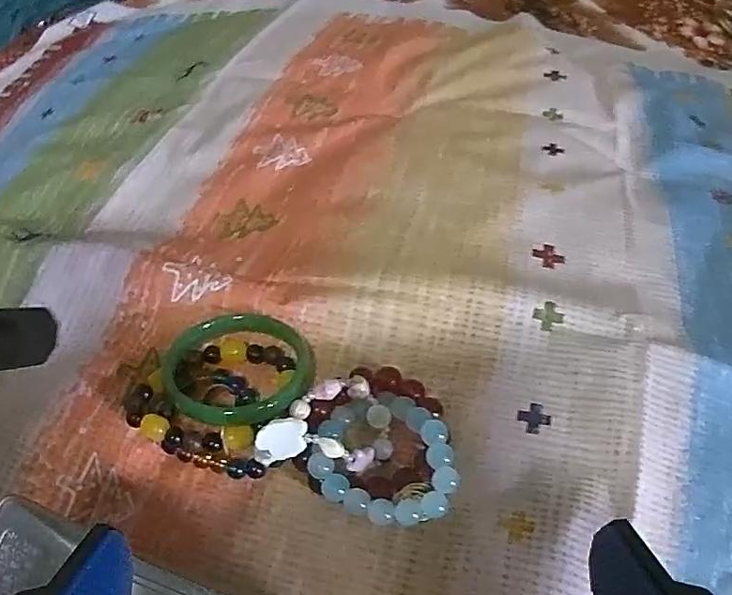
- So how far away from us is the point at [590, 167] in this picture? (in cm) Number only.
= 38.6
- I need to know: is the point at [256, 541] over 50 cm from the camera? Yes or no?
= No
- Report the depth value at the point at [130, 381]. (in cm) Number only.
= 28.0
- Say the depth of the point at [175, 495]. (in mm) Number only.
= 243
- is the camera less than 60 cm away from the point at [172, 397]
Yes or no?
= Yes
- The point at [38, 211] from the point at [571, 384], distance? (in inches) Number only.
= 14.7
